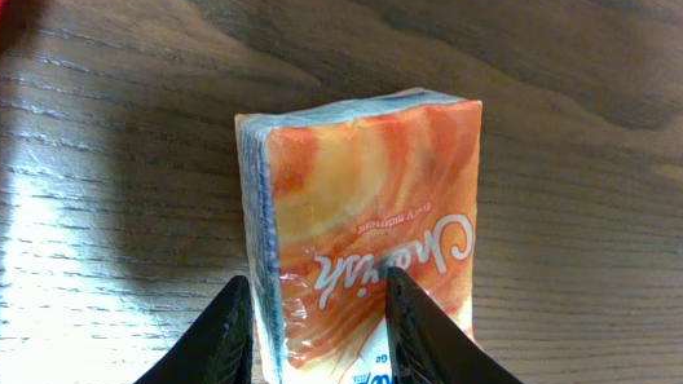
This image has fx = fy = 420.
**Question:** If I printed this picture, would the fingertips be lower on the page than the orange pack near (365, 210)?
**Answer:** yes

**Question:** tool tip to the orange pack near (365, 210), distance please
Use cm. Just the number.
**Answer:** 3

